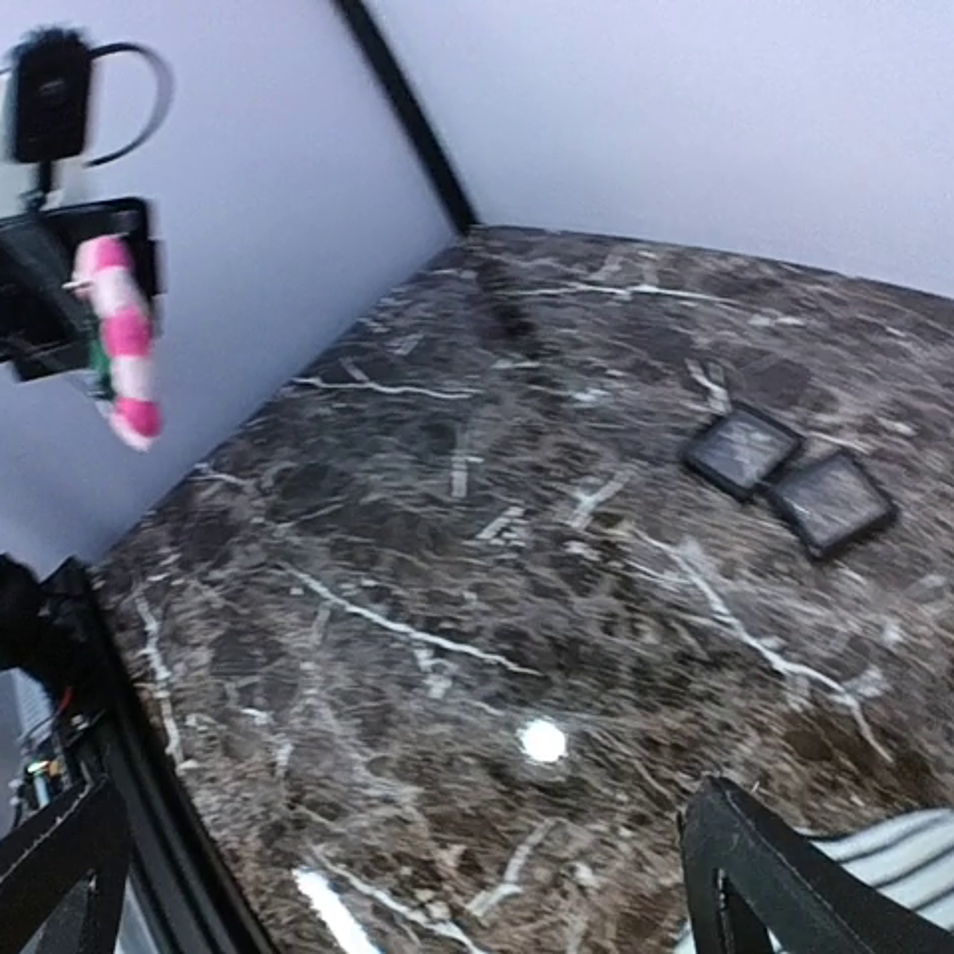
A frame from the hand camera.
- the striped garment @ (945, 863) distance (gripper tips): 11.6 in
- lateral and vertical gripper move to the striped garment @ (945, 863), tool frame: right: 9.6 in, down: 6.3 in
